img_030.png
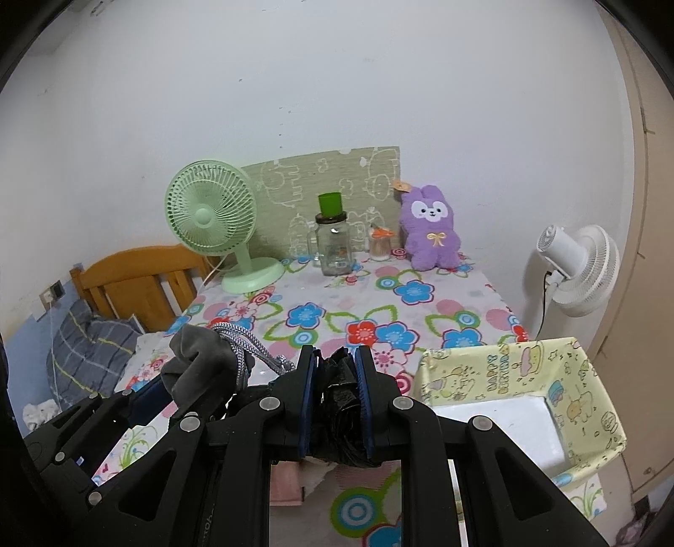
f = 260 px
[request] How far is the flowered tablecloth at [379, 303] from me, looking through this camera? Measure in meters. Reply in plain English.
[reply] The estimated depth of the flowered tablecloth at [379, 303] from the camera is 0.484 metres.
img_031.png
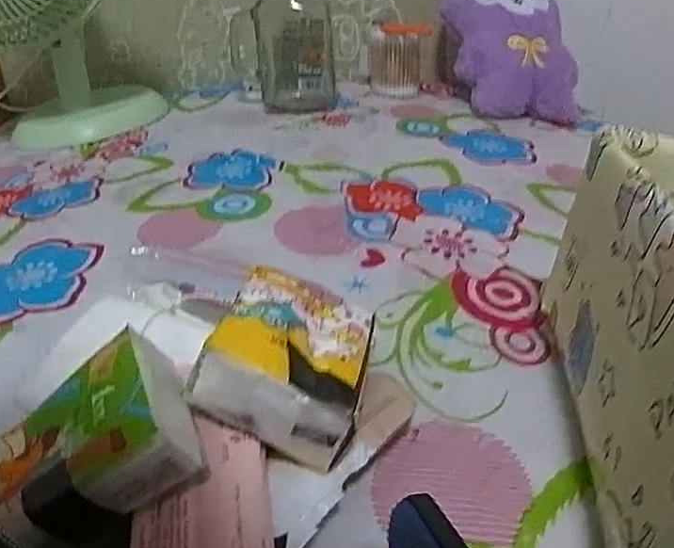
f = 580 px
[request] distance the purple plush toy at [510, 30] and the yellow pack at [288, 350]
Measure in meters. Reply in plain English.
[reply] From the purple plush toy at [510, 30] to the yellow pack at [288, 350] it is 0.499 metres.
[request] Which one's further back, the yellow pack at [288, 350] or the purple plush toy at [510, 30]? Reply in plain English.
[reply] Looking at the yellow pack at [288, 350] and the purple plush toy at [510, 30], the one further back is the purple plush toy.
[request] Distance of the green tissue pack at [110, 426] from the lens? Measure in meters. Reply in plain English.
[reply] In camera coordinates, the green tissue pack at [110, 426] has a depth of 0.138 metres.
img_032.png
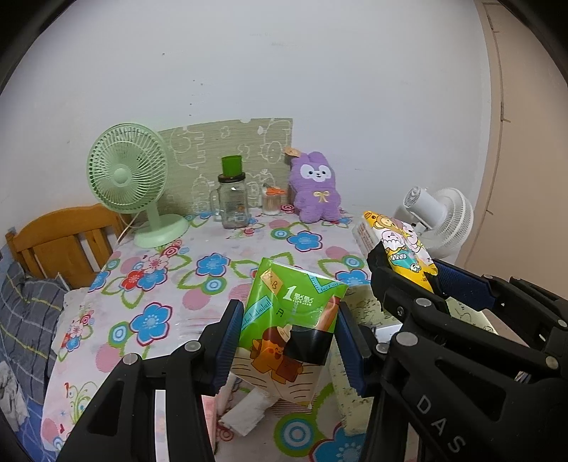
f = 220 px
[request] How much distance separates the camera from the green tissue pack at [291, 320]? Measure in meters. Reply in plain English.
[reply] The image puts the green tissue pack at [291, 320] at a depth of 0.108 metres.
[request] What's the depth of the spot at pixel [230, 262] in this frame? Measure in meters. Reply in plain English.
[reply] The spot at pixel [230, 262] has a depth from the camera of 0.442 metres.
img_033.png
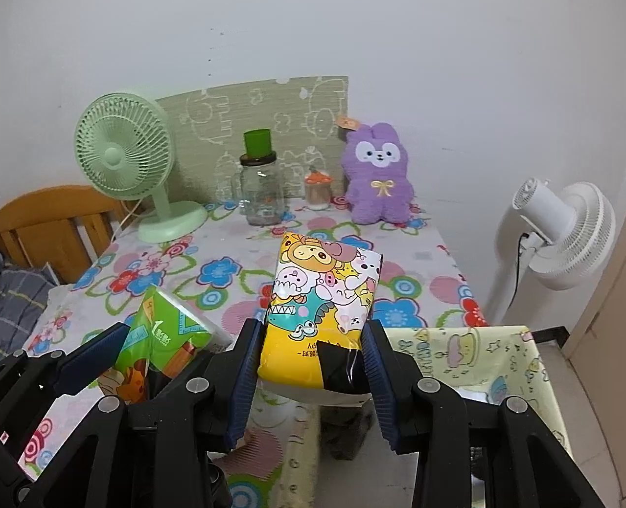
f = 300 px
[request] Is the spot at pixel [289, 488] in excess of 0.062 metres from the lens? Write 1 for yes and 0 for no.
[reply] 1
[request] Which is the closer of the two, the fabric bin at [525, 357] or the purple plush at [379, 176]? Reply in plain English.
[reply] Out of the fabric bin at [525, 357] and the purple plush at [379, 176], closest to the camera is the fabric bin.
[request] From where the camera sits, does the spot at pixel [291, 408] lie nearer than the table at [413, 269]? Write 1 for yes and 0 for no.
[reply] 1
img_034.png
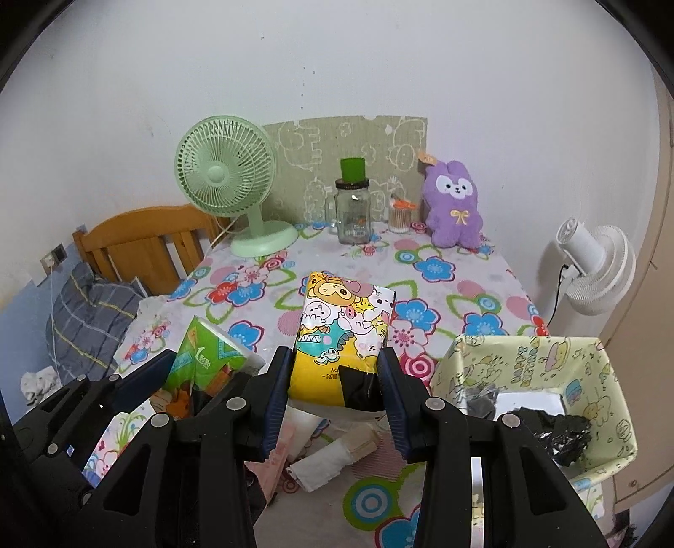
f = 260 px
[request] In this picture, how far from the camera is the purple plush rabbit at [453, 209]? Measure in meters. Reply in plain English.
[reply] From the viewpoint of this photo, the purple plush rabbit at [453, 209] is 0.499 metres away.
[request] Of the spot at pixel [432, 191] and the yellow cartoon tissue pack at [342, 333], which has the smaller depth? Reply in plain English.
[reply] Out of the spot at pixel [432, 191] and the yellow cartoon tissue pack at [342, 333], closest to the camera is the yellow cartoon tissue pack at [342, 333].
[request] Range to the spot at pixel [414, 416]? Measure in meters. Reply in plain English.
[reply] In this image, the depth of the spot at pixel [414, 416] is roughly 0.071 metres.
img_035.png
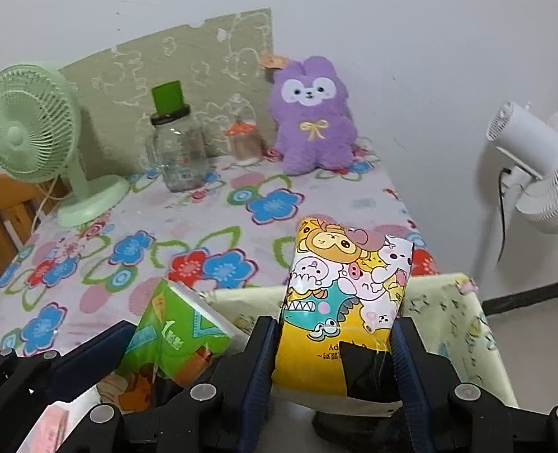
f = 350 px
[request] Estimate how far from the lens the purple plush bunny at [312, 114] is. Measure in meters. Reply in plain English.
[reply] The purple plush bunny at [312, 114] sits 0.533 metres from the camera.
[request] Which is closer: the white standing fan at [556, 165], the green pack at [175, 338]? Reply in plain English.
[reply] Of the white standing fan at [556, 165] and the green pack at [175, 338], nearest the camera position is the green pack.
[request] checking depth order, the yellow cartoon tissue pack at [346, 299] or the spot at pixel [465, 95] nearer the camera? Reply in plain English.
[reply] For the yellow cartoon tissue pack at [346, 299] versus the spot at pixel [465, 95], closer to the camera is the yellow cartoon tissue pack at [346, 299].
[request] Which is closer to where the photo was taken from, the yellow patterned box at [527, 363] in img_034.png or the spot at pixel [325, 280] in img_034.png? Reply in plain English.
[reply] Of the two, the yellow patterned box at [527, 363] in img_034.png and the spot at pixel [325, 280] in img_034.png, the one nearest the camera is the spot at pixel [325, 280] in img_034.png.
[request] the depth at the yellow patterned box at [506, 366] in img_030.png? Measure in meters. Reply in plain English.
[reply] The distance between the lens and the yellow patterned box at [506, 366] in img_030.png is 0.220 metres.
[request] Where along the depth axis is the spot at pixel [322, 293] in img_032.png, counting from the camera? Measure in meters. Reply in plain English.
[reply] Seen from the camera, the spot at pixel [322, 293] in img_032.png lies at a depth of 0.111 metres.
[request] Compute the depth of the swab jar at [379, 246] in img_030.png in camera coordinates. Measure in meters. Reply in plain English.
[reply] Looking through the camera, the swab jar at [379, 246] in img_030.png is about 0.627 metres away.
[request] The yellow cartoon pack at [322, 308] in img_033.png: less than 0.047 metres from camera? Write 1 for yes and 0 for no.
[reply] 0
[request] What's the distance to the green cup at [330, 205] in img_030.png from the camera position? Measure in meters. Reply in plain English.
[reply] The estimated depth of the green cup at [330, 205] in img_030.png from the camera is 0.534 metres.
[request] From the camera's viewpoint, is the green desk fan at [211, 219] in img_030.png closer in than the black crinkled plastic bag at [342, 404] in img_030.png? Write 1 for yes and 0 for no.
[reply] 0
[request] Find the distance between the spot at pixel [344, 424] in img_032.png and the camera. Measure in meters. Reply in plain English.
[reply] The z-distance from the camera to the spot at pixel [344, 424] in img_032.png is 0.165 metres.
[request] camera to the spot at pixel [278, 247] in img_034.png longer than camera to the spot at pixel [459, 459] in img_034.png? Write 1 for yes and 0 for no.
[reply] 1
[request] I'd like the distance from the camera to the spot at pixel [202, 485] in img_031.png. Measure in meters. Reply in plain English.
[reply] The spot at pixel [202, 485] in img_031.png has a depth from the camera of 0.151 metres.
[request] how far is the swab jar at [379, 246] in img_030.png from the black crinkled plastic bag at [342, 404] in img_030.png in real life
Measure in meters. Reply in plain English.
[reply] The segment joining the black crinkled plastic bag at [342, 404] in img_030.png and the swab jar at [379, 246] in img_030.png has a length of 0.559 metres.
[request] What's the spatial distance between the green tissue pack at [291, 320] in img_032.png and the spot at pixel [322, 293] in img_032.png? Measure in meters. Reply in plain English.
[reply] The distance of the green tissue pack at [291, 320] in img_032.png from the spot at pixel [322, 293] in img_032.png is about 0.021 metres.
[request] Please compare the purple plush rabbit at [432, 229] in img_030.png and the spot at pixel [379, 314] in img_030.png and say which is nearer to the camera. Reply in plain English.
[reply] The purple plush rabbit at [432, 229] in img_030.png and the spot at pixel [379, 314] in img_030.png differ in depth, and the closer of them is the spot at pixel [379, 314] in img_030.png.
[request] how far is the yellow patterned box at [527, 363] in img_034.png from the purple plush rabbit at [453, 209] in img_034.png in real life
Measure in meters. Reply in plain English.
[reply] The segment joining the purple plush rabbit at [453, 209] in img_034.png and the yellow patterned box at [527, 363] in img_034.png has a length of 0.391 metres.
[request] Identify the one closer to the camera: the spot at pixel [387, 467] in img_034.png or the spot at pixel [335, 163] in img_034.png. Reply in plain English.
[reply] Out of the spot at pixel [387, 467] in img_034.png and the spot at pixel [335, 163] in img_034.png, closest to the camera is the spot at pixel [387, 467] in img_034.png.
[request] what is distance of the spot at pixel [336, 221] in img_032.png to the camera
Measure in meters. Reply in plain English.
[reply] The estimated depth of the spot at pixel [336, 221] in img_032.png from the camera is 0.602 metres.
